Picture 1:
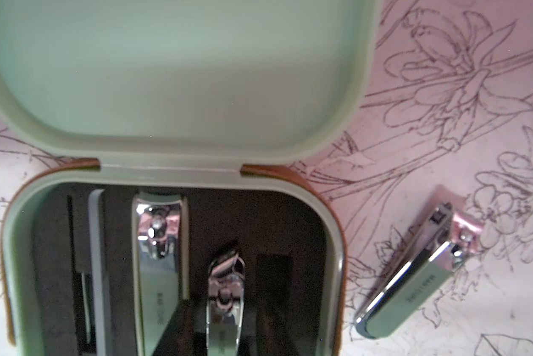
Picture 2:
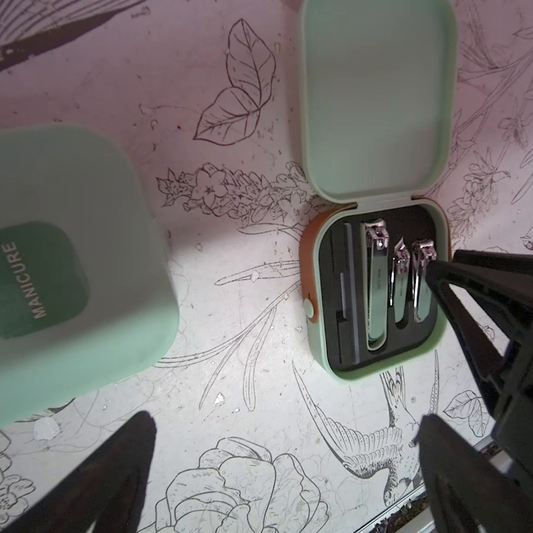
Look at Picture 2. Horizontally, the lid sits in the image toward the right.
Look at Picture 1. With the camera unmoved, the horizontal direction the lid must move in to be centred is right.
